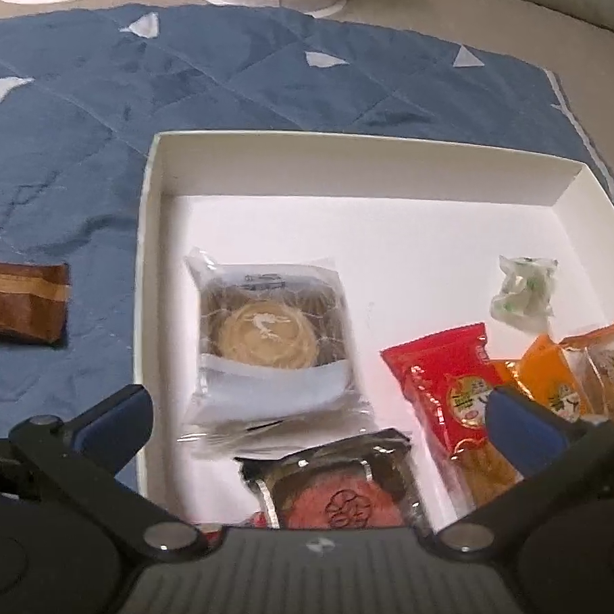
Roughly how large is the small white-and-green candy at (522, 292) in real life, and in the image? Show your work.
True size: about 4.8 cm
Edges: (518, 330), (526, 257)
Size in pixels = sqrt((526 - 518)^2 + (330 - 257)^2) = 73 px
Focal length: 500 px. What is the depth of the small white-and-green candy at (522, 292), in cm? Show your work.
Depth = focal length * true size / size in pixels = 500 * 4.8 / 73 = 32.9 cm
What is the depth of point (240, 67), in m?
0.390
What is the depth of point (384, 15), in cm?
57.2
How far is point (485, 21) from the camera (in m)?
0.645
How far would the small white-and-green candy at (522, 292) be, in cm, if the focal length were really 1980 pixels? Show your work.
Depth = focal length * true size / size in pixels = 1980 * 4.8 / 73 = 130.2 cm
